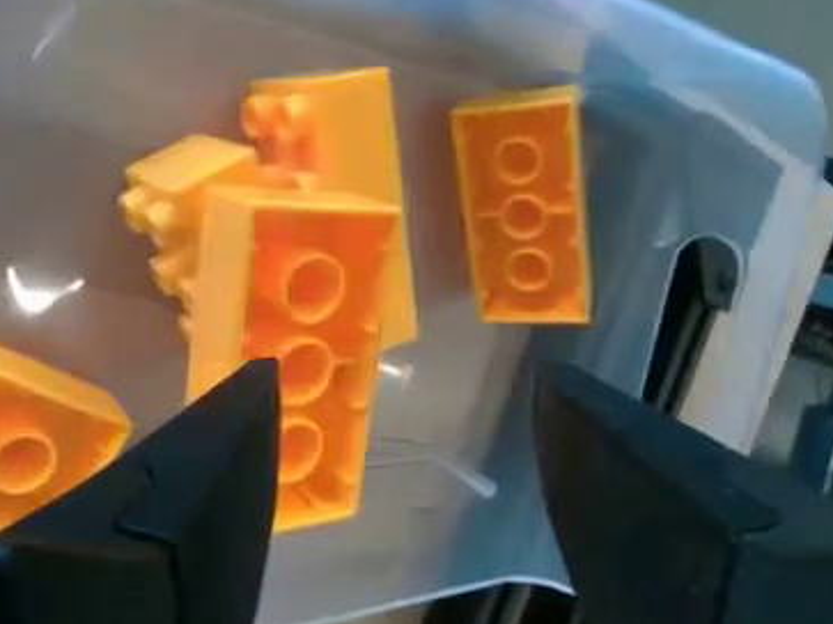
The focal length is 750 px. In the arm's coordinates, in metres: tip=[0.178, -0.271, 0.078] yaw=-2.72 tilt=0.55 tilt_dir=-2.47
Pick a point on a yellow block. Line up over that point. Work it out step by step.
Yellow block: at (294, 244)
Going straight down, the gripper lands at: (317, 332)
Offset right in the image ≈ -0.004 m
Offset up in the image ≈ 0.017 m
Image right, in the arm's axes = (cos(yaw), sin(yaw)) = (cos(-2.72), sin(-2.72)) = (-0.912, -0.409)
Image up, in the arm's axes = (-sin(yaw), cos(yaw)) = (0.409, -0.912)
Move = offset right · image right + offset up · image up = -0.004 · (-0.912, -0.409) + 0.017 · (0.409, -0.912) = (0.011, -0.014) m
Goal = tip + move = (0.178, -0.271) + (0.011, -0.014) = (0.189, -0.285) m
Length of the move = √(0.011² + (-0.014)²) = 0.018 m
Lined up already (within 0.02 m)? 0.018 < 0.02, so yes
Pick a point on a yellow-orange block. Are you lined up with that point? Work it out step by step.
Yellow-orange block: at (515, 129)
Going straight down, the gripper lands at: (317, 332)
Offset right in the image ≈ 0.084 m
Offset up in the image ≈ 0.033 m
Image right, in the arm's axes = (cos(yaw), sin(yaw)) = (cos(-2.72), sin(-2.72)) = (-0.912, -0.409)
Image up, in the arm's axes = (-sin(yaw), cos(yaw)) = (0.409, -0.912)
Move = offset right · image right + offset up · image up = 0.084 · (-0.912, -0.409) + 0.033 · (0.409, -0.912) = (-0.063, -0.064) m
Goal = tip + move = (0.178, -0.271) + (-0.063, -0.064) = (0.115, -0.335) m
Length of the move = √((-0.063)² + (-0.064)²) = 0.090 m
Lined up (within 0.02 m)? 0.090 ≥ 0.02, so no
